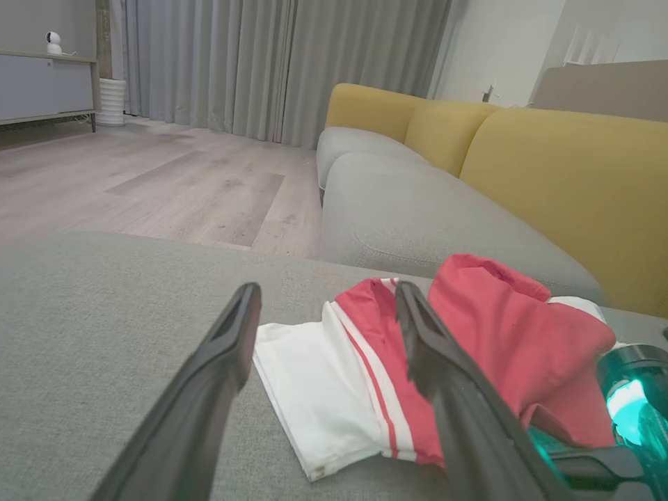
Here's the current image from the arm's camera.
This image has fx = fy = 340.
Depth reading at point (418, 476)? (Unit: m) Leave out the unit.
0.198
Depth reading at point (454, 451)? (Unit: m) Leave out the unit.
0.067
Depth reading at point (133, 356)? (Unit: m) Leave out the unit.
0.241
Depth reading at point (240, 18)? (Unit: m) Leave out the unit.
3.152
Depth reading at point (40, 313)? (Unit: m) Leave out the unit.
0.267
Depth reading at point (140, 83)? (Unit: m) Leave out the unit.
3.338
